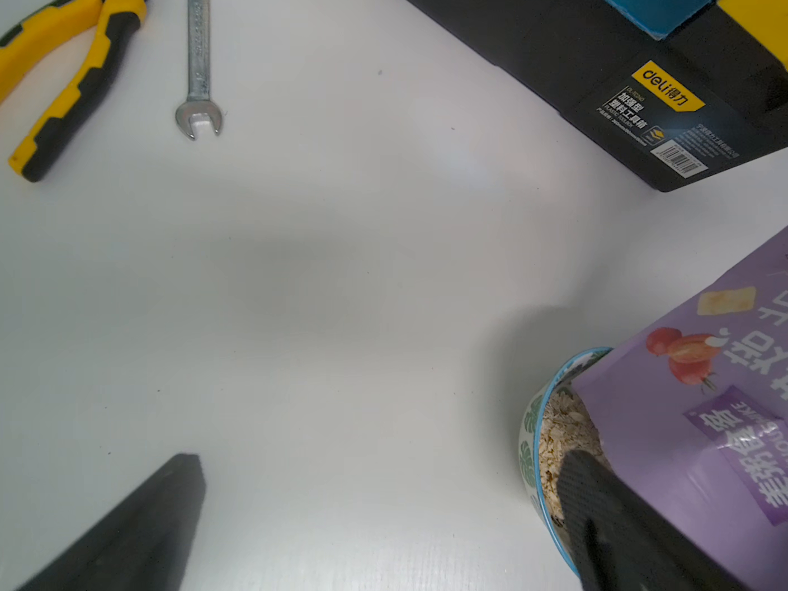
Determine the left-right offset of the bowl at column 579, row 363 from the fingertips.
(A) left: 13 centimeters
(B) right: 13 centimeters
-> (B)
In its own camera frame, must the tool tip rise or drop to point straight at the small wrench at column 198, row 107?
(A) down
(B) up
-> (B)
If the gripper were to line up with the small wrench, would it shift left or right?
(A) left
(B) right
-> (A)
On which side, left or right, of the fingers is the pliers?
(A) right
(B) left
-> (B)
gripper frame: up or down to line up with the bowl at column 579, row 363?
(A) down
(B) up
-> (A)
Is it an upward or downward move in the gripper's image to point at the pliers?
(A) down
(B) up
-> (B)
